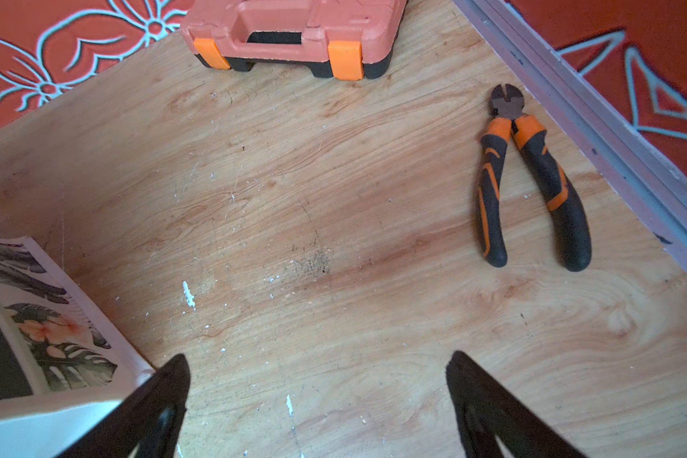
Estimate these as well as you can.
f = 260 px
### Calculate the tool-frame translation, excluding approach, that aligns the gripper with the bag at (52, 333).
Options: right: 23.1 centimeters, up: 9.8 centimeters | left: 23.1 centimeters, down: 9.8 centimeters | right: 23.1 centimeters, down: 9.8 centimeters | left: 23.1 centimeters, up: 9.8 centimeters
left: 23.1 centimeters, down: 9.8 centimeters

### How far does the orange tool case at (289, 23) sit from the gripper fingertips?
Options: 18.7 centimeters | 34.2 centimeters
34.2 centimeters

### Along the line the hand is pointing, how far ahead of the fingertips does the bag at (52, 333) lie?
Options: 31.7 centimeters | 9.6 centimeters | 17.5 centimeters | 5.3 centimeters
9.6 centimeters

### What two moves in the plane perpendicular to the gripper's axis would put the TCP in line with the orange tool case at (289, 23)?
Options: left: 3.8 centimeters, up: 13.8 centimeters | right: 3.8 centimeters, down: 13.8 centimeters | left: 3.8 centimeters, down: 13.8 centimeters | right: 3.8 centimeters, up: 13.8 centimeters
left: 3.8 centimeters, up: 13.8 centimeters

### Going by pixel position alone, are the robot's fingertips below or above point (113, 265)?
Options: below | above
below

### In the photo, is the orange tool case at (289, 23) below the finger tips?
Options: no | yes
no

